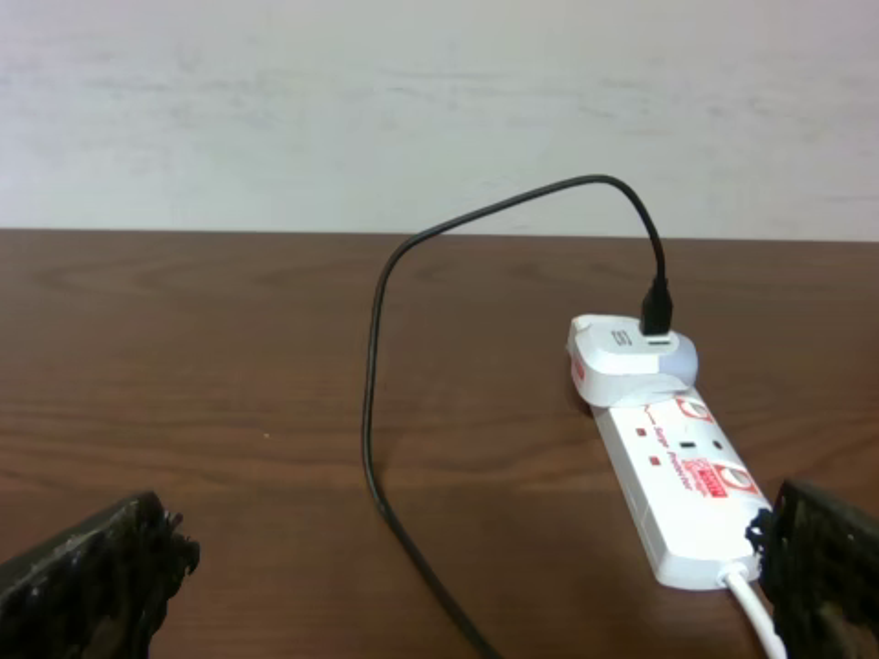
**How far does the white adapter at x=694, y=496 sit to either side of the jaws in cm? Round it. Tell me briefly.**
Should be 11 centimeters to the right.

**If the end effector travels 10 centimeters straight along where it's pointed, does it stop short of the white adapter at x=694, y=496? Answer yes or no.**
yes

